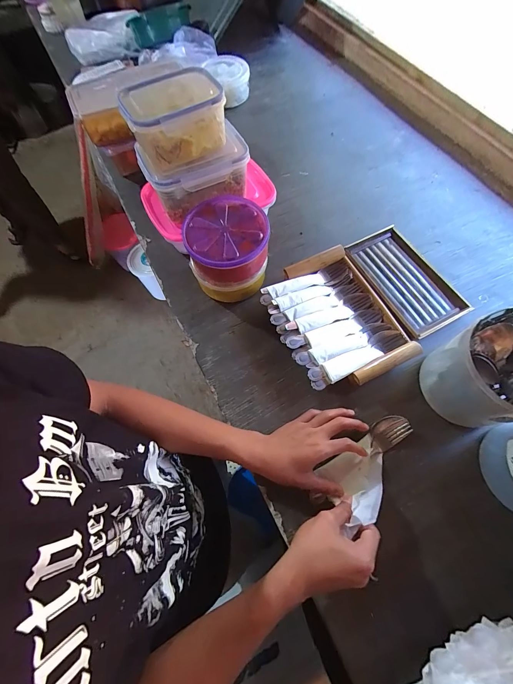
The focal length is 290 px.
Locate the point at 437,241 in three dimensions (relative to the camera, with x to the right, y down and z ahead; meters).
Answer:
(0.381, -0.210, 0.602)

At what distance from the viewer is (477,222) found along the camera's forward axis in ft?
2.013

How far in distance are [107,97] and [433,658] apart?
1062 millimetres

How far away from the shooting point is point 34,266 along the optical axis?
6.016 ft

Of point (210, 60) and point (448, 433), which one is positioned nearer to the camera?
point (448, 433)

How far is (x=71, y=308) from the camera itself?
171.3cm

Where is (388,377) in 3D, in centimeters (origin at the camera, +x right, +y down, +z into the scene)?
(22.2, 6.0, 48.1)

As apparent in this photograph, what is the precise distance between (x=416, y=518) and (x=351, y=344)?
0.267 metres

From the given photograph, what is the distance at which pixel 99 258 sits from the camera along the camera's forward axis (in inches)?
63.02

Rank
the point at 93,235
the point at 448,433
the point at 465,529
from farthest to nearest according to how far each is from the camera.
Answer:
the point at 93,235, the point at 448,433, the point at 465,529

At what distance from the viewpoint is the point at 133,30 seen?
79.1 centimetres

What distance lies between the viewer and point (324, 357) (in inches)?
18.32

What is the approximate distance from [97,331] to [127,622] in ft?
5.386

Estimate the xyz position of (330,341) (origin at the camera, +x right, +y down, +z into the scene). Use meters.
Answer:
(0.125, -0.001, 0.481)

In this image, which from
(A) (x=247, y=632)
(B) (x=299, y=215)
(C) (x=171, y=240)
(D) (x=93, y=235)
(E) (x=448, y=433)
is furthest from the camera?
(D) (x=93, y=235)

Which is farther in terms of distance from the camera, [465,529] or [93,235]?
[93,235]

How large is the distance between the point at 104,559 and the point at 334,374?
355mm

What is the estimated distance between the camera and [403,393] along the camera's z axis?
1.561ft

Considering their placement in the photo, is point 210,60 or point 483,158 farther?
point 210,60

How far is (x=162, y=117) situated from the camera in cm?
39.6

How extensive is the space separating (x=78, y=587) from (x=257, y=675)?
0.501m

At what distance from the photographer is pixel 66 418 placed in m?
0.262

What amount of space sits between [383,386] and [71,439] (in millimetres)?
440
